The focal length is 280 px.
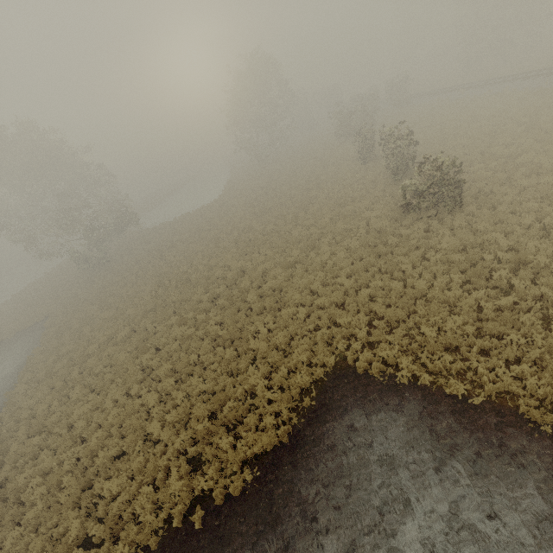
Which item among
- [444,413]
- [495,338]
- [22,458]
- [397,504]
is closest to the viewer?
[397,504]

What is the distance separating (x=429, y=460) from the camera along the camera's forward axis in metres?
7.14

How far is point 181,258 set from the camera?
25516 mm

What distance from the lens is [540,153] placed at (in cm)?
1555

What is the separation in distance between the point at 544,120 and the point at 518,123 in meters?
1.40

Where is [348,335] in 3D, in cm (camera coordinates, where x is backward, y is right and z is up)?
(-1088, 284, -233)

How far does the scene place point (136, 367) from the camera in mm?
15109

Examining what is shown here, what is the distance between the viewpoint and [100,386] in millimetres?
14664

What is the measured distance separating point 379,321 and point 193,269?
15.9m

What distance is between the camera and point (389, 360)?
9.45 meters

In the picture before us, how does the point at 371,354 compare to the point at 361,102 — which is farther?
the point at 361,102

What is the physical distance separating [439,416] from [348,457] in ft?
9.23

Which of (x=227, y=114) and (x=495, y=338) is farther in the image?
(x=227, y=114)

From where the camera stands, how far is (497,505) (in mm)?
6066

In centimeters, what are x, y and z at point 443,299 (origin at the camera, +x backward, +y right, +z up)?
(-1052, 636, -87)

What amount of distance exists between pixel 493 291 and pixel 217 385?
36.5ft

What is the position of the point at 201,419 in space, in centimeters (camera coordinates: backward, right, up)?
(-1030, -279, -533)

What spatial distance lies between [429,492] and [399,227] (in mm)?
12137

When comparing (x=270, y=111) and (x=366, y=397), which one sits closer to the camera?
(x=366, y=397)

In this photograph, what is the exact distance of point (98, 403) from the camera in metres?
13.6

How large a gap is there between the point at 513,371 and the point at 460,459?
2.91 meters

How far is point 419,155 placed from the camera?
903 inches

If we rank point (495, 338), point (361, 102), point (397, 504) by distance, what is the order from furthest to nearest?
point (361, 102) → point (495, 338) → point (397, 504)
